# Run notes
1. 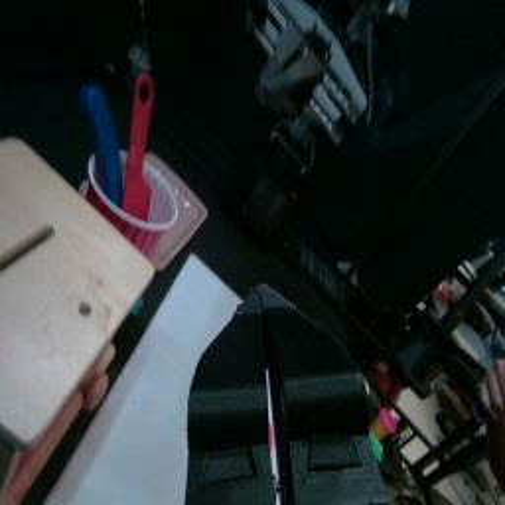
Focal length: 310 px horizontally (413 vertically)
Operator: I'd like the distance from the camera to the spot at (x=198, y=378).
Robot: 7.9 centimetres
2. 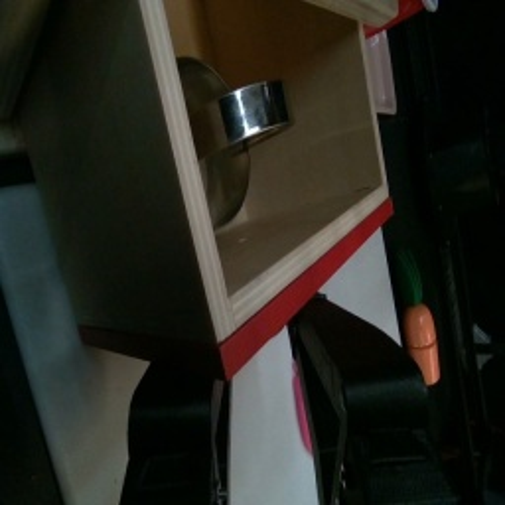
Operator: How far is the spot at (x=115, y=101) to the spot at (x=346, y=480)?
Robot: 9.7 centimetres
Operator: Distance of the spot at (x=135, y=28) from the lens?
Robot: 6.7 centimetres
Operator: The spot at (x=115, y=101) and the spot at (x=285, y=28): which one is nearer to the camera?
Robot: The spot at (x=115, y=101)
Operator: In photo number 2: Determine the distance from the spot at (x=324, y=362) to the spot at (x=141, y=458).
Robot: 5.4 centimetres
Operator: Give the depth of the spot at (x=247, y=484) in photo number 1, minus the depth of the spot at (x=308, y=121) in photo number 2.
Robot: -10.1 centimetres
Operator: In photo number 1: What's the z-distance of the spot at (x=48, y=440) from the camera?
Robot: 21.4 centimetres
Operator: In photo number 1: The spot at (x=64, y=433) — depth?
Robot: 22.4 centimetres
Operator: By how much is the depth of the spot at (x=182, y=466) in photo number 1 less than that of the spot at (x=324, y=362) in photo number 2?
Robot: 2.4 centimetres
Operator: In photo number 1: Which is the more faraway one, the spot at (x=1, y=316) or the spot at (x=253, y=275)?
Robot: The spot at (x=253, y=275)
